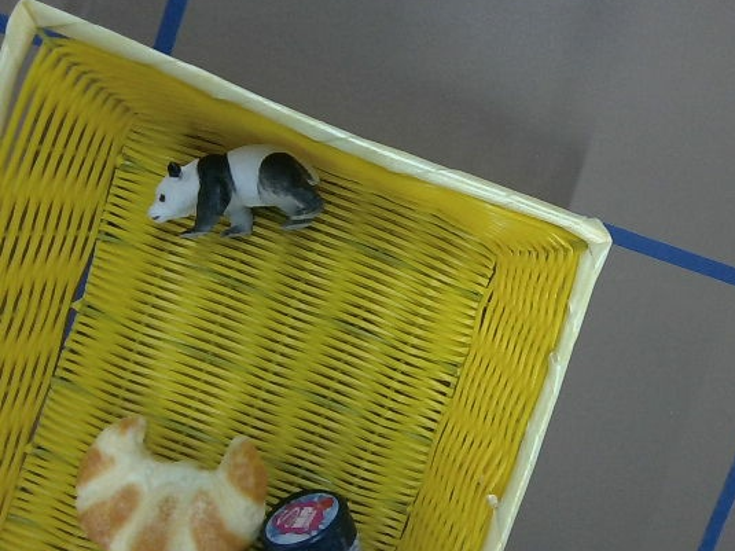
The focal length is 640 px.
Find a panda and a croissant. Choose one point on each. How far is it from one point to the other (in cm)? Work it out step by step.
Panda: at (257, 175), depth ≈ 32.7 cm
Croissant: at (142, 503), depth ≈ 33.6 cm
Offset across the image ≈ 18.4 cm
Depth offset = 33.6 - 32.7 = 0.9 cm
Total distance = sqrt(offset across the image^2 + depth offset^2) = sqrt(18.4^2 + 0.9^2) = 18.4 cm
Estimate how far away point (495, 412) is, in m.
0.336
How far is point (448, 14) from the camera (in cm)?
35.9
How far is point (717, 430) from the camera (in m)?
0.393
